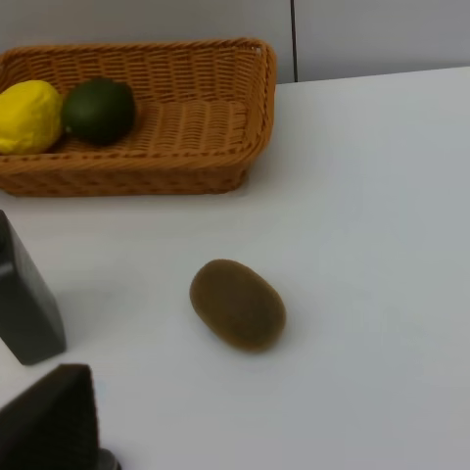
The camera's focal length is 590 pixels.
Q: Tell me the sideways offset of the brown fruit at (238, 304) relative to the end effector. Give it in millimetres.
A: left 34 mm
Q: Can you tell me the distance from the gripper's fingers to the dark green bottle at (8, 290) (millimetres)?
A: 317 mm
